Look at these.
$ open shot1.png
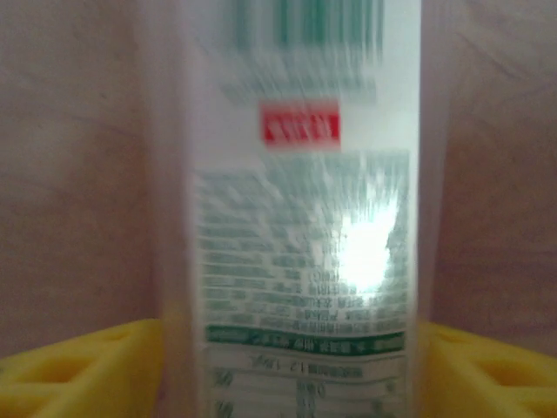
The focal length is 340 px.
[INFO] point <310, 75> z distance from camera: 2.6 inches
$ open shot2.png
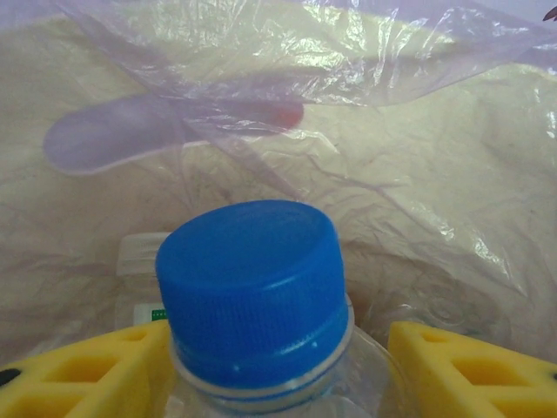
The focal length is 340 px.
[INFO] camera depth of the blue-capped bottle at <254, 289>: 2.2 inches
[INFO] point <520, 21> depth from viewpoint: 14.0 inches
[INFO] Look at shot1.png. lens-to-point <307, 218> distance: 2.7 inches
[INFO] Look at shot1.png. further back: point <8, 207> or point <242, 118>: point <8, 207>
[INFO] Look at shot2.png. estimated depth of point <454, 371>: 2.4 inches
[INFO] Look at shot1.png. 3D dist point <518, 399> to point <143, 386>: 3.0 inches
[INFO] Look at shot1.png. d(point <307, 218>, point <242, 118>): 0.9 inches
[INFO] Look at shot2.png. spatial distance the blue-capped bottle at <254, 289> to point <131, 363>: 1.2 inches
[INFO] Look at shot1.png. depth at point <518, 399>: 2.1 inches
